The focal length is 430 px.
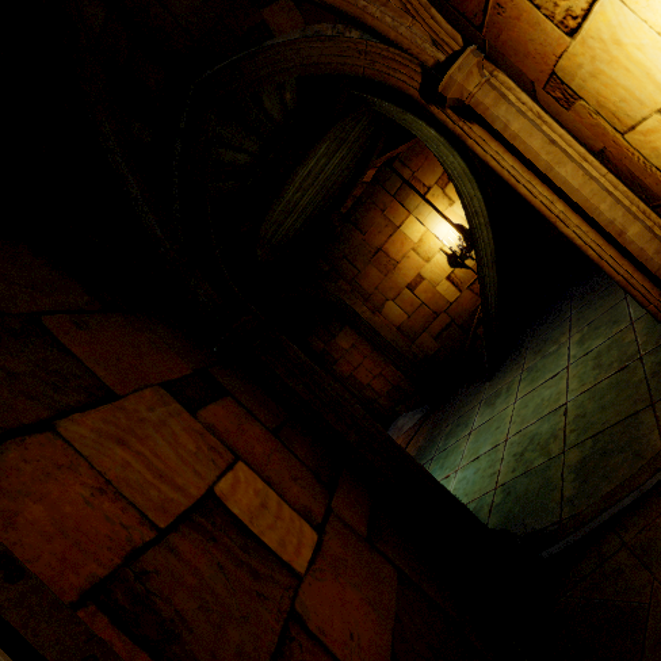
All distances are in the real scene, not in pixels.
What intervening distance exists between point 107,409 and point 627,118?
3.63m

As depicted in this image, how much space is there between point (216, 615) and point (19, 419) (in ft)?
4.01

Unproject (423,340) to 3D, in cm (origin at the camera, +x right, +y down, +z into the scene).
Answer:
(271, 32, 1241)

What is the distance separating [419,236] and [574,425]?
797 centimetres

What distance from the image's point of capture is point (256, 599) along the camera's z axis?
2054mm

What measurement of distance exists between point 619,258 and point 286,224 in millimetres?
6228

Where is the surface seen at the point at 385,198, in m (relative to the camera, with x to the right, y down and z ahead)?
(1.58, -3.68, 12.30)

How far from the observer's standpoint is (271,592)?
2.15m

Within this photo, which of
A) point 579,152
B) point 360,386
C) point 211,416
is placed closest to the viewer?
point 211,416

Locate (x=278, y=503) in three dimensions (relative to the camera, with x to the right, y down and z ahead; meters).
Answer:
(-0.34, 1.14, 2.81)

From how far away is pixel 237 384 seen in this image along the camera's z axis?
3820mm

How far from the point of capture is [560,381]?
6.64 metres

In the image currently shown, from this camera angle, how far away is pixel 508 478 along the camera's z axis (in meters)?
5.63

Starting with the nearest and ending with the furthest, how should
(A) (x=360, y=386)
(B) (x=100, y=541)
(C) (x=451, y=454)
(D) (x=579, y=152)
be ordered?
(B) (x=100, y=541)
(D) (x=579, y=152)
(C) (x=451, y=454)
(A) (x=360, y=386)

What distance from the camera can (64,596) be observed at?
1.50 meters

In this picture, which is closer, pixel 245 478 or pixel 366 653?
pixel 366 653

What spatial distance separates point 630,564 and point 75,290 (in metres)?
4.67

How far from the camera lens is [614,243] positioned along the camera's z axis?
3.55 metres

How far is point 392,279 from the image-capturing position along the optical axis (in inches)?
494

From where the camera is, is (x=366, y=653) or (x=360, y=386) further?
(x=360, y=386)

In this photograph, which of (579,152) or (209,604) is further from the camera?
(579,152)

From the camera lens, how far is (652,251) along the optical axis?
337 cm

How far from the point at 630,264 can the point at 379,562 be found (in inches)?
128
